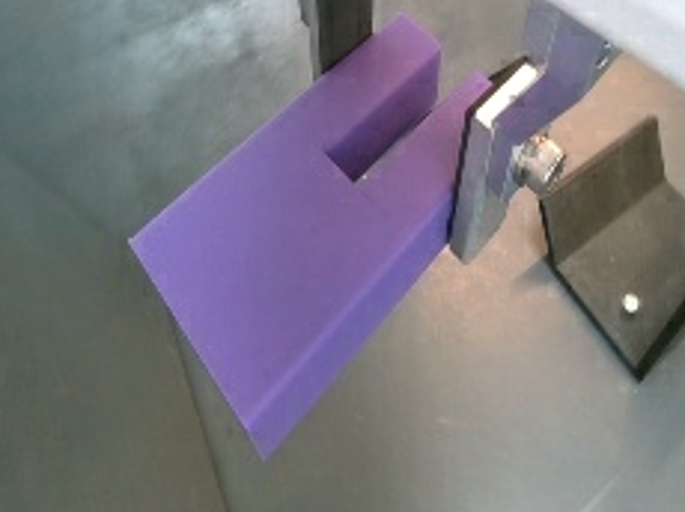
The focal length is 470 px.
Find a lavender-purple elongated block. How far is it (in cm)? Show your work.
Pixel: (284, 260)
Opposite edges: (198, 350), (474, 75)
Size in pixels = √((474 - 198)² + (350 - 75)²) = 390 px
Actual size ≈ 10.7 cm
Distance from the camera = focal length × actual size / size in pixels = 470 × 10.7 / 390 = 12.9 cm
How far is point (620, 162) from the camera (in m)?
0.345
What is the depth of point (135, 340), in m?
0.282
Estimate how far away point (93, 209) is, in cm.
31.9
